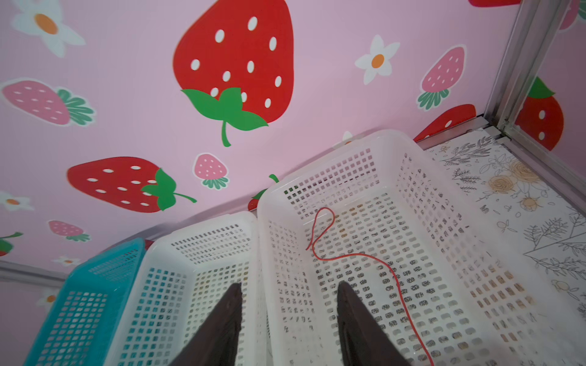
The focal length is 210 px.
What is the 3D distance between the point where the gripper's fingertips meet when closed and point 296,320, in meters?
0.22

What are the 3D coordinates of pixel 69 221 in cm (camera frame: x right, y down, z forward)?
(-50.8, 9.4, 47.2)

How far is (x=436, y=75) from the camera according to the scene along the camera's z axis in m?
0.33

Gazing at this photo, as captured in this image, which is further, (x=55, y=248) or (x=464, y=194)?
(x=55, y=248)

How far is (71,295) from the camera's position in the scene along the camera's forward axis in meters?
0.49

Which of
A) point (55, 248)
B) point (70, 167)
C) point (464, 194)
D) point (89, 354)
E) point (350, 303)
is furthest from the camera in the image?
point (55, 248)

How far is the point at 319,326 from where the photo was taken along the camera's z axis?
0.30 m

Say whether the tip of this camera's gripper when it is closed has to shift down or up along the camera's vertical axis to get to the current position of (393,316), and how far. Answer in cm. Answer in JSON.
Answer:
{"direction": "down", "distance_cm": 12.8}

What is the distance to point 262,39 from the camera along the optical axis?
0.879 ft

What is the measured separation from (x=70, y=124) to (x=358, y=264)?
1.631 ft

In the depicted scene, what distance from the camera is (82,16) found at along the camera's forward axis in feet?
0.76

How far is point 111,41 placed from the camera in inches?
9.85

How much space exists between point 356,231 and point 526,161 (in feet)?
0.92

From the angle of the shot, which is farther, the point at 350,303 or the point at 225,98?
the point at 225,98

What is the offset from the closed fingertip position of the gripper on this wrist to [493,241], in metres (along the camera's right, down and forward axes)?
(0.203, 0.009, 0.109)

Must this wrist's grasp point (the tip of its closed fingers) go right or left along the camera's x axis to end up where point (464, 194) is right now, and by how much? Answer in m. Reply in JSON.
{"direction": "right", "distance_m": 0.200}

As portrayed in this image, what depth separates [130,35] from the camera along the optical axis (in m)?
0.25

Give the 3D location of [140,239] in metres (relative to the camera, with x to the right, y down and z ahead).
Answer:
(-0.329, 0.128, 0.453)

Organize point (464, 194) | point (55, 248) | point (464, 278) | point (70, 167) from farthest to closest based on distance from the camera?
1. point (55, 248)
2. point (70, 167)
3. point (464, 278)
4. point (464, 194)

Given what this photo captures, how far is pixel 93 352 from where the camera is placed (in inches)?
18.63

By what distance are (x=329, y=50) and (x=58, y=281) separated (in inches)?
37.35

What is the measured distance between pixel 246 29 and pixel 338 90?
158 millimetres

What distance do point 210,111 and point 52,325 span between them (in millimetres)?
574

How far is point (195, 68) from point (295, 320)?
0.35 m

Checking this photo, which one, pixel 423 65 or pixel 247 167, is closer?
pixel 423 65

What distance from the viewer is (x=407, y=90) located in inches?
13.53

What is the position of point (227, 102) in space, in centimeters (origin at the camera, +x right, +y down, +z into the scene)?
(-9.8, -11.2, 32.2)
